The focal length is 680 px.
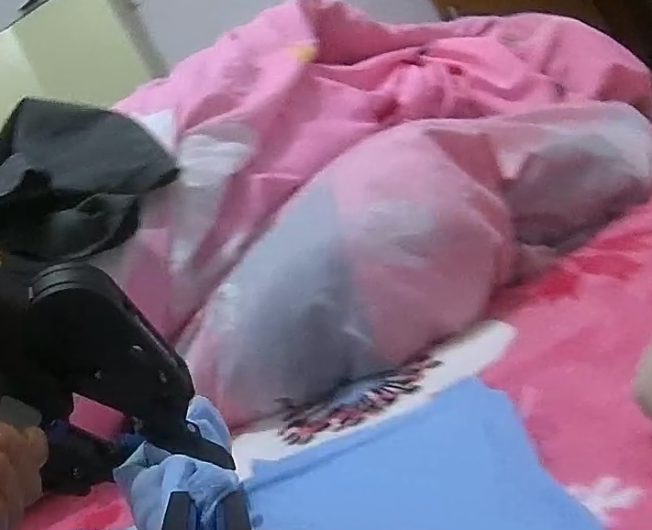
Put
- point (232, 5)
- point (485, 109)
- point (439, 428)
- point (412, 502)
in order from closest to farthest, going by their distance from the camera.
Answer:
point (412, 502) → point (439, 428) → point (485, 109) → point (232, 5)

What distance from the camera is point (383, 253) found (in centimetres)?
47.5

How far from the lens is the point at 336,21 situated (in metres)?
0.908

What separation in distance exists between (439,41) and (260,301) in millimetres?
611

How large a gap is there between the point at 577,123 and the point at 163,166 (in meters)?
0.387

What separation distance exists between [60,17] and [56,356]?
2.180m

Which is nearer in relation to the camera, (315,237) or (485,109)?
(315,237)

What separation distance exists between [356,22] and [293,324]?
0.585 m

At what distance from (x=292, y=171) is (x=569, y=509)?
19.89 inches

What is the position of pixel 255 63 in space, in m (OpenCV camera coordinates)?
(-0.074, -0.230, 0.762)

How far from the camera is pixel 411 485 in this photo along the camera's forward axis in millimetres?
284

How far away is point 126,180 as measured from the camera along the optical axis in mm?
545

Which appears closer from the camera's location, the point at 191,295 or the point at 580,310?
the point at 580,310

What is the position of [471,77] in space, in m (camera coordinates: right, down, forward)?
(0.200, -0.252, 0.891)

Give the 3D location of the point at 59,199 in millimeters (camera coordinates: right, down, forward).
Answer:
(-217, -57, 536)

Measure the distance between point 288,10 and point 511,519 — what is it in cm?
80.5

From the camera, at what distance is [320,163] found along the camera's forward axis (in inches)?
27.23

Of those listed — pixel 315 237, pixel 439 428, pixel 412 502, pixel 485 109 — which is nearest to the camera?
pixel 412 502

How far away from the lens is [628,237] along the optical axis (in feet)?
1.659

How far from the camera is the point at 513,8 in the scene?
2192 mm

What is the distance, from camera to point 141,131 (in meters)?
0.586

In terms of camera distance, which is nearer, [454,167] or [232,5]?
[454,167]

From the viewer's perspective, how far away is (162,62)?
2437 mm
